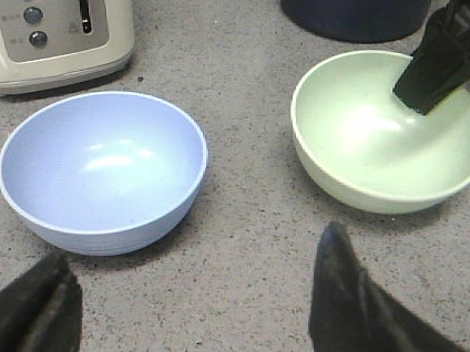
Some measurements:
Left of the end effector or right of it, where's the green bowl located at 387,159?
Hmm, right.
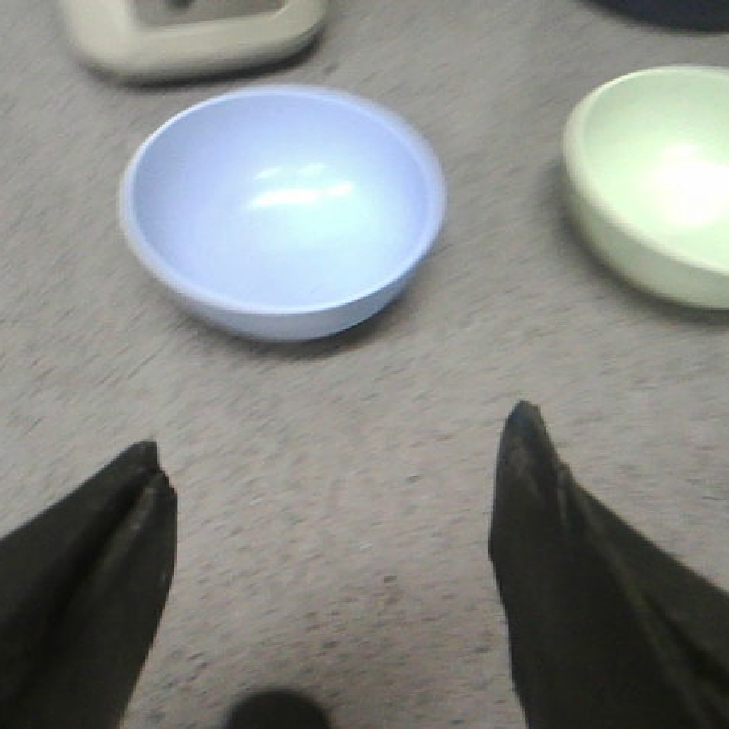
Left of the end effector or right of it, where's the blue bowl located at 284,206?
Hmm, left.
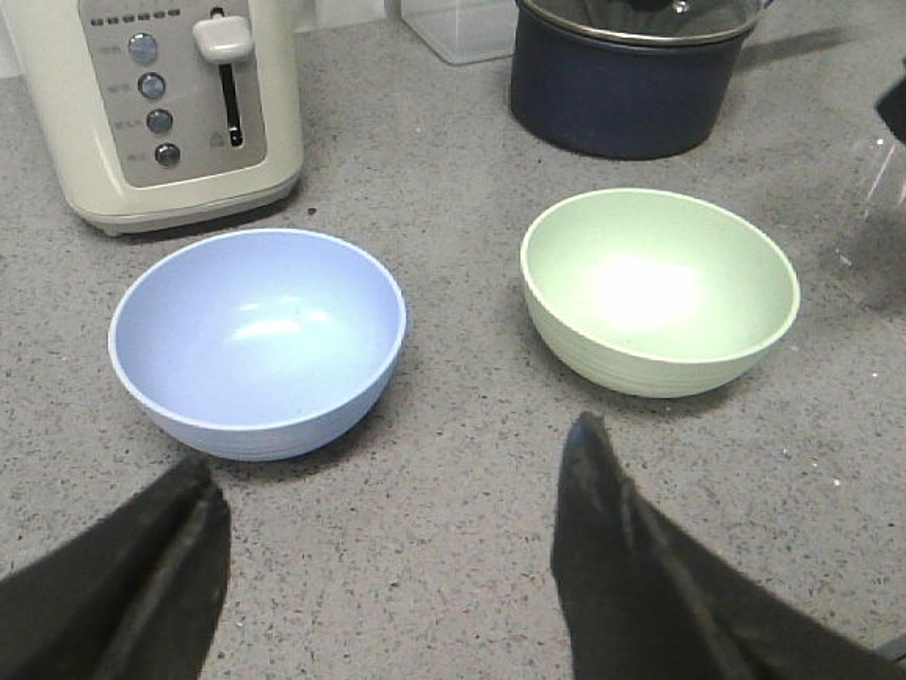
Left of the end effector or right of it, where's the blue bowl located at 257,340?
Hmm, left.
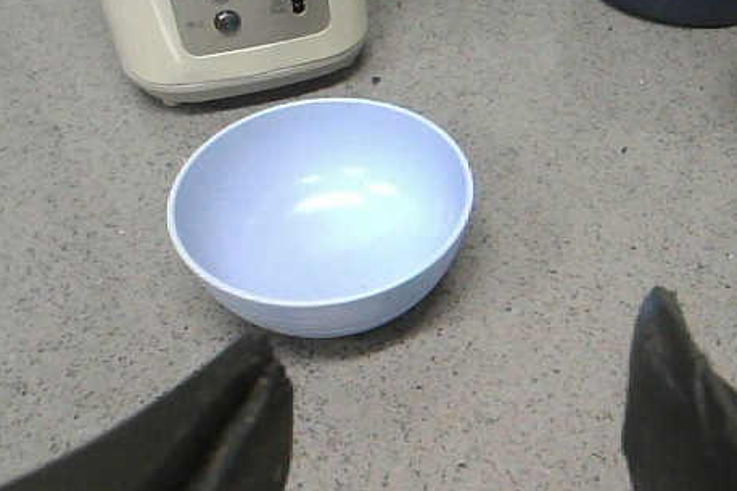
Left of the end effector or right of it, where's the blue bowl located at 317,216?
Hmm, left.
